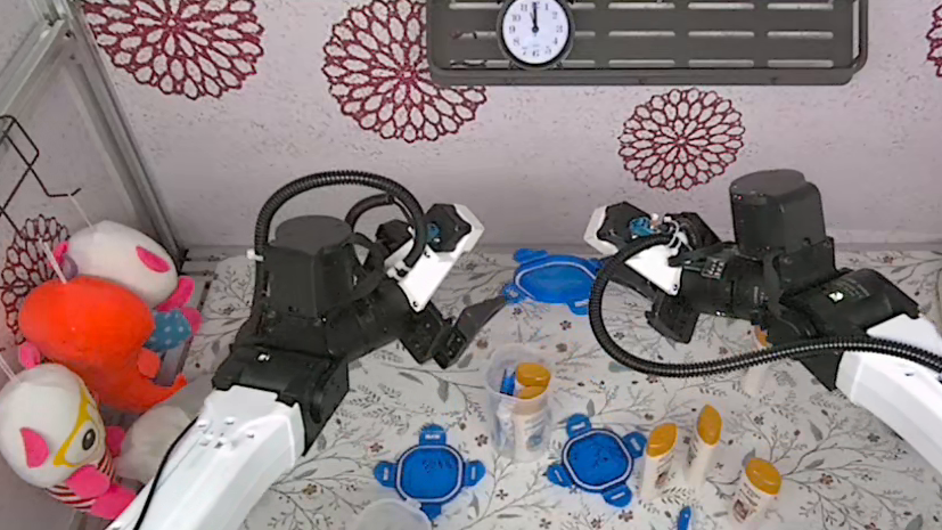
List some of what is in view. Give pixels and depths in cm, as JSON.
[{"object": "yellow cap bottle near toothbrushes", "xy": [711, 420], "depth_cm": 92.3}, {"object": "black alarm clock on shelf", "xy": [537, 0], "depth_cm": 90.8}, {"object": "left blue container lid", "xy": [433, 473], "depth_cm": 101.2}, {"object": "lower middle blue lid", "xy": [600, 461], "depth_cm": 102.0}]
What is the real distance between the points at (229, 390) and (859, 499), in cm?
73.0
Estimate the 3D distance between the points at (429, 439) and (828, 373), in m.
0.557
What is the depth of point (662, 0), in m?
0.949
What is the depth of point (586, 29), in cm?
96.1
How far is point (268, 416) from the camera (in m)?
0.570
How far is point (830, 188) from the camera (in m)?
1.221
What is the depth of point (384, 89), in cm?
108.2
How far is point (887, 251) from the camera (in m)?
1.245
